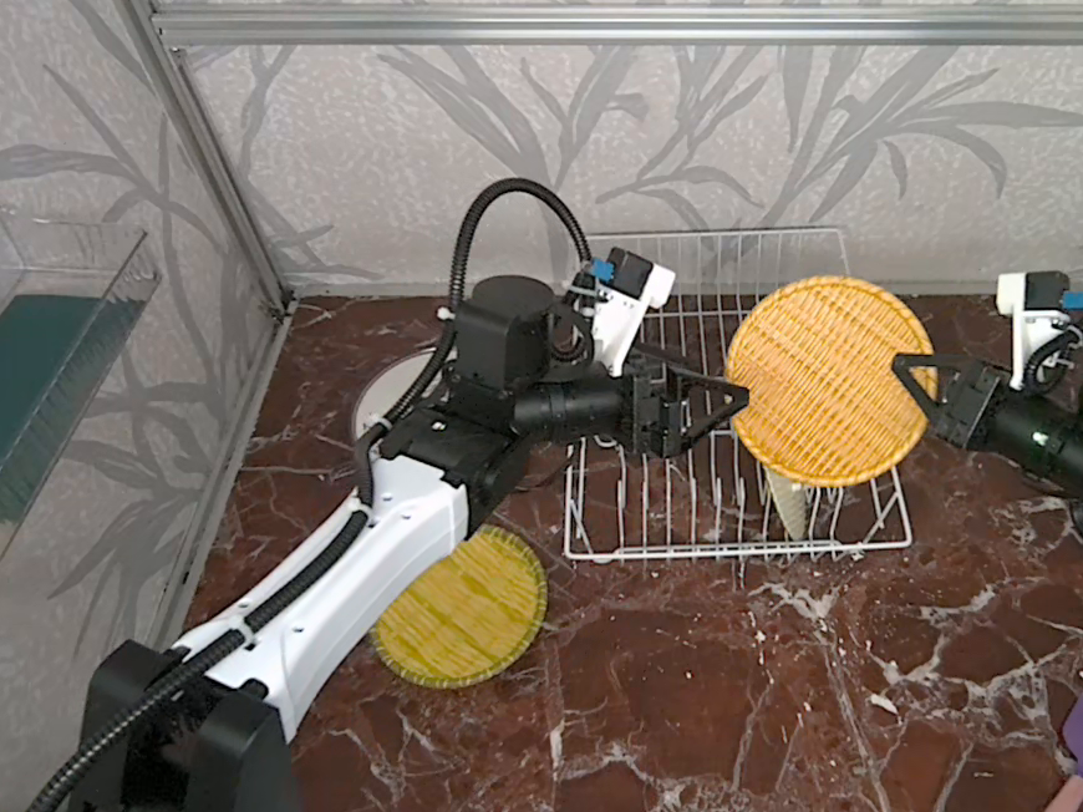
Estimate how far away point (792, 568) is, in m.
0.974
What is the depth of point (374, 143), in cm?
110.0
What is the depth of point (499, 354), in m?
0.605
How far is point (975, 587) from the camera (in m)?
0.967
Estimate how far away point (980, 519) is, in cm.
101.9
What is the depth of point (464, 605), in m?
0.946
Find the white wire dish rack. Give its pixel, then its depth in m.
(723, 508), 1.028 m
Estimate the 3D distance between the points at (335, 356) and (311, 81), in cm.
33.8
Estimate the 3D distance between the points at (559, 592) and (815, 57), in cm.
64.8
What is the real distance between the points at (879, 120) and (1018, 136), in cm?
17.4
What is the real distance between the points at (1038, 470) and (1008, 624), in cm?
32.9
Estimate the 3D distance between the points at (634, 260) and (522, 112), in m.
0.468
